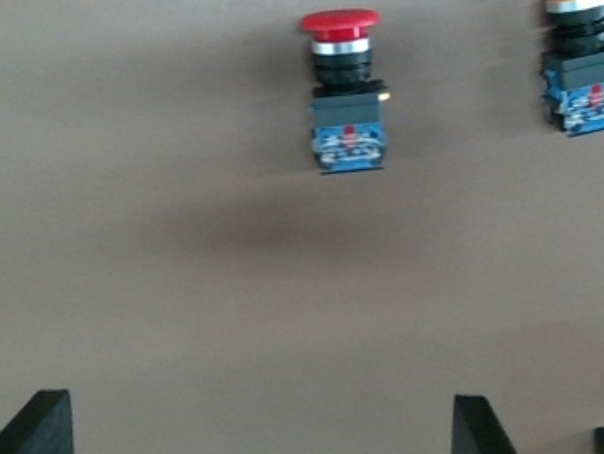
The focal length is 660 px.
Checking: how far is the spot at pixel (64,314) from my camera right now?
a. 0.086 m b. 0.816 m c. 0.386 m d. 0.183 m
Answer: c
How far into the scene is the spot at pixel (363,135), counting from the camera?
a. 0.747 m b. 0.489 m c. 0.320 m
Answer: c
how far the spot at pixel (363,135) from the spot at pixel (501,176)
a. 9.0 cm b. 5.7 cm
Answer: a
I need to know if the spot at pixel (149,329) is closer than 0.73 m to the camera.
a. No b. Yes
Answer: b
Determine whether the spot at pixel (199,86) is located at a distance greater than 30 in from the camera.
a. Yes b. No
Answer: b
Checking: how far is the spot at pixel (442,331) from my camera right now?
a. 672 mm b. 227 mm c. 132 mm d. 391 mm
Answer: d
